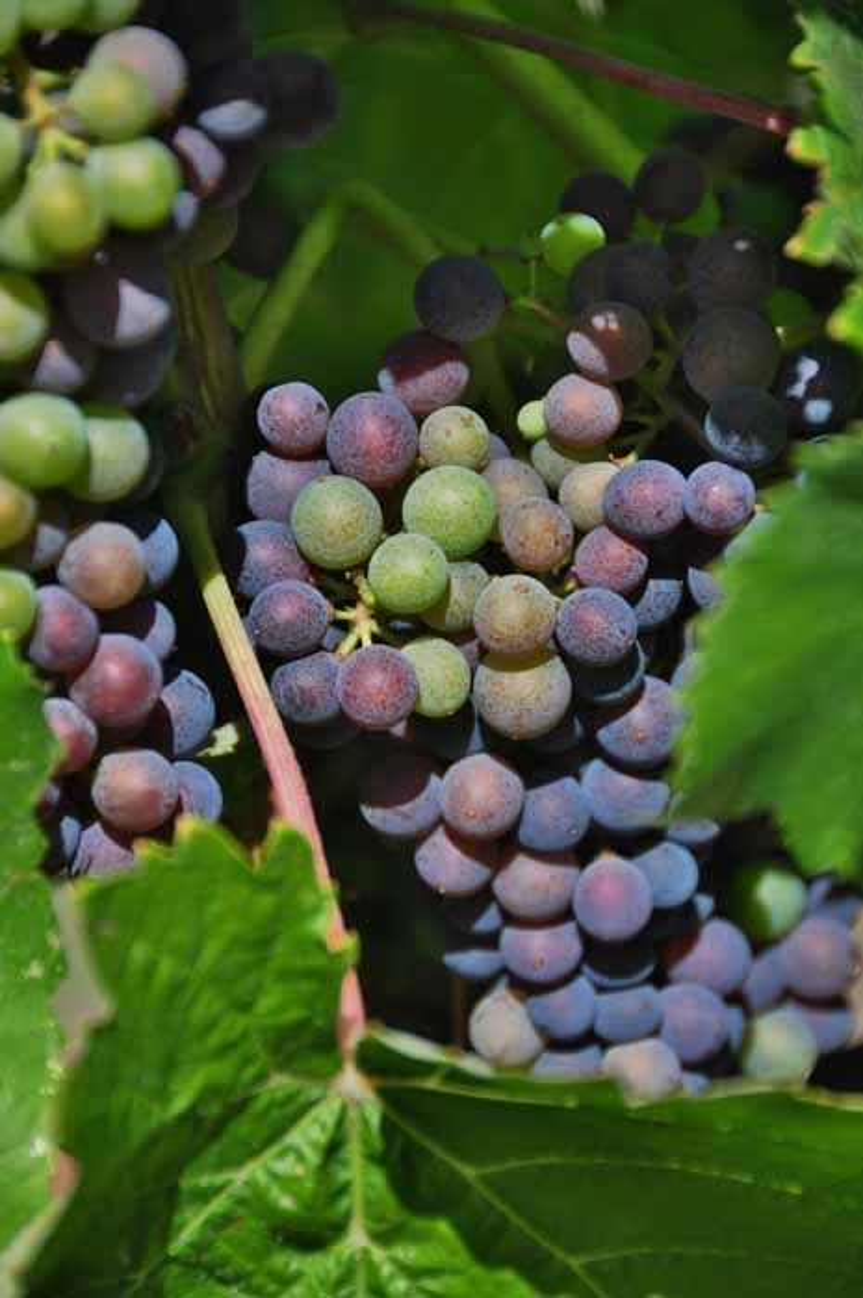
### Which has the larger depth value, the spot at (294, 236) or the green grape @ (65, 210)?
It's the spot at (294, 236).

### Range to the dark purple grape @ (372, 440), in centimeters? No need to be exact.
It's roughly 44 centimeters from the lens.

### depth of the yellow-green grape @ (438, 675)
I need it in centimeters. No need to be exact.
It's 44 centimeters away.

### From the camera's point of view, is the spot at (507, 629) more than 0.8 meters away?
No

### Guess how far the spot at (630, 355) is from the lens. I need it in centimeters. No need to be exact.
About 44 centimeters.

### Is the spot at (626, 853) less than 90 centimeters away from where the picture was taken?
Yes

